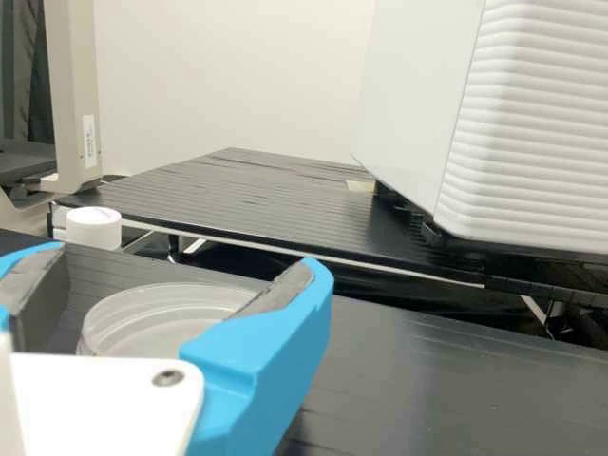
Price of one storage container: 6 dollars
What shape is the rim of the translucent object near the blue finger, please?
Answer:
Round, like a circle.
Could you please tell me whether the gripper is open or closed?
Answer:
The gripper is open, with a gap between its fingers.
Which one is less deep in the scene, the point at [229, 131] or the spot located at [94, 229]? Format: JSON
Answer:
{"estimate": "spot located at [94, 229]"}
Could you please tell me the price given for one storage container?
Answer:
The price given for one storage container is 6 dollars.
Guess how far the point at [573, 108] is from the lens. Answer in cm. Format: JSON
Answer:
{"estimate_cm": 25.7}
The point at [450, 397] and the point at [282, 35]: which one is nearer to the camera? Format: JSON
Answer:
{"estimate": "point at [450, 397]"}
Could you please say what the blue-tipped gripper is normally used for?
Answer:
It is normally used for grasping and holding objects.
